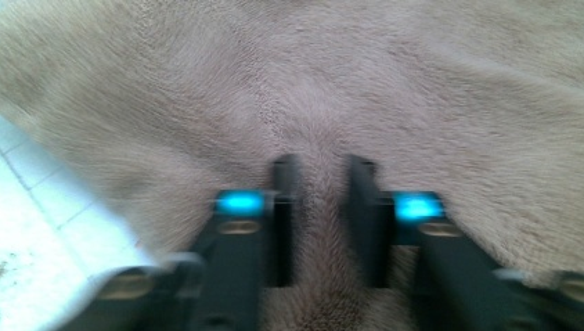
Question: Which is nearer to the camera, would you say: the spot at <518, 202> or the spot at <360, 89>?
Answer: the spot at <518, 202>

Question: Which is nearer to the camera, would you say: the spot at <507, 213> or the spot at <274, 56>?
Answer: the spot at <507, 213>

Question: Between the spot at <518, 202> and the spot at <198, 140>, what's the distance? Spell it out.
Answer: eleven centimetres

Question: What depth does the camera see the spot at <198, 140> at? Spell it out.
Answer: eleven centimetres

Question: How far from the camera would you say the spot at <551, 101> is? Spell it out.
Answer: thirteen centimetres

Question: I'd like to know the distance between the spot at <274, 56> and the spot at <51, 201>. Spell it out.
Answer: eleven centimetres

